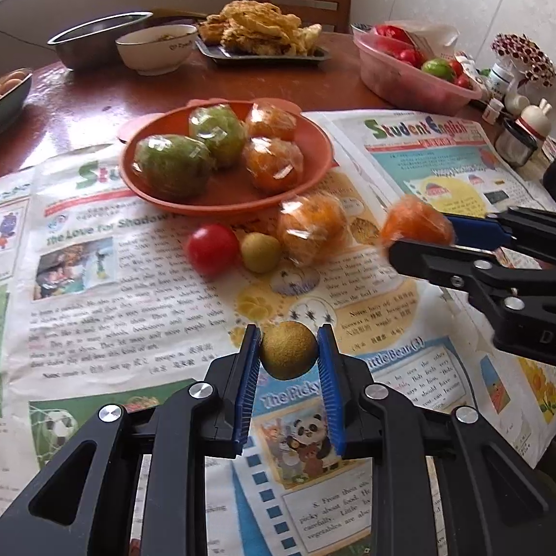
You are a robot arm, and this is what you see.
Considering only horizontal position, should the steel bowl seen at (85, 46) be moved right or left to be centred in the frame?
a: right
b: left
a
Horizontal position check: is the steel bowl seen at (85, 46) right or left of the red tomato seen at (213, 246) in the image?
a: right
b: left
b
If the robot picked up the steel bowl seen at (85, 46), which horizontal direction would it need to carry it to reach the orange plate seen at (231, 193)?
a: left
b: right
b
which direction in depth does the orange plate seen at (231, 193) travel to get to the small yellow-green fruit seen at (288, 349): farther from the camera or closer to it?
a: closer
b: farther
a
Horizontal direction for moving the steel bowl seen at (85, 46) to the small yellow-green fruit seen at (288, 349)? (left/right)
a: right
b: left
a
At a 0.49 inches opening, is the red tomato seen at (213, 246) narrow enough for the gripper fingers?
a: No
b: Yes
a
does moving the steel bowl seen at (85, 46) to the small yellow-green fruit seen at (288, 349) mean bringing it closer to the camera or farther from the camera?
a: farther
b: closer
b
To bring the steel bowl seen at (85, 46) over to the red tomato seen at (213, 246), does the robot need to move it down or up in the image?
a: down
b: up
a
